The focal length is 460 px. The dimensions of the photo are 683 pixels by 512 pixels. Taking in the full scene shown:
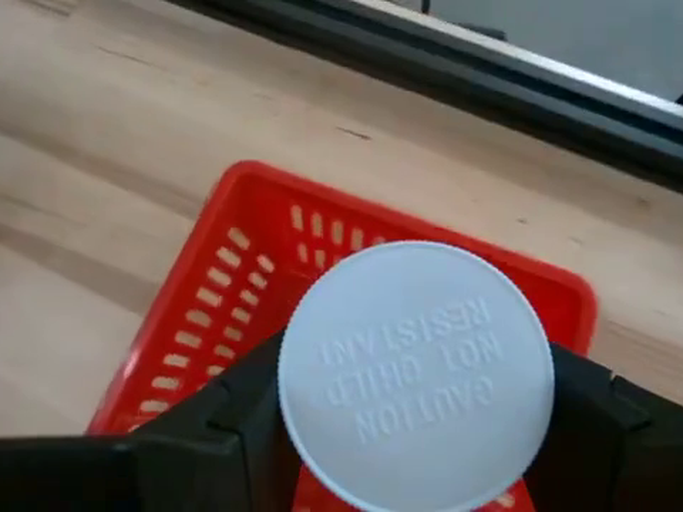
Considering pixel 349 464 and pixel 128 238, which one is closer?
pixel 349 464

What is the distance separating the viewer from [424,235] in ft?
0.423

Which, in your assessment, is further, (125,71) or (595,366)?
(125,71)

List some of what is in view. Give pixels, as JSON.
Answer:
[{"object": "red mesh-sided basket", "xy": [221, 292]}]

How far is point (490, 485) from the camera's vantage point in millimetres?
68

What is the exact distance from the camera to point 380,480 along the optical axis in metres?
0.069

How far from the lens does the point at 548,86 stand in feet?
0.620

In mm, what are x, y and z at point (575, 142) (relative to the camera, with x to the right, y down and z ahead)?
(100, -48, 192)

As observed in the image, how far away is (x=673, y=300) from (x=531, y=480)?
13.4 cm

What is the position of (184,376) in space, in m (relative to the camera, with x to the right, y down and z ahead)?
(-0.046, 0.035, 0.137)

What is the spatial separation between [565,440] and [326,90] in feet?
0.593

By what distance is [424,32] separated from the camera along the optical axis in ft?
0.654

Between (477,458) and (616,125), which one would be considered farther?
(616,125)

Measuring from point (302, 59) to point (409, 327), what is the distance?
18.0 centimetres

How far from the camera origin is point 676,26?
1.041m

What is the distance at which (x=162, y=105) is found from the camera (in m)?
0.215

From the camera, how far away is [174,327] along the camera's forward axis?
130 mm

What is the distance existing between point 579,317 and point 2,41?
11.17 inches
